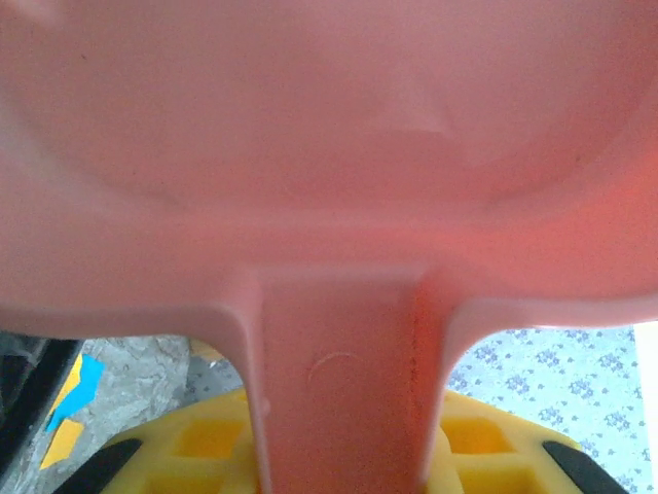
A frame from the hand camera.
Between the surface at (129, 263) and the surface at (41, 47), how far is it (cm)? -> About 4.4 centimetres.
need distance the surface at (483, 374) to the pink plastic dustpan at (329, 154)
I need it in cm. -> About 88.9 centimetres.
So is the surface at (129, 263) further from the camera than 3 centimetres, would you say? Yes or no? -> Yes.
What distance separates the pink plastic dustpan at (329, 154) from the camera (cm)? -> About 7.6 centimetres.
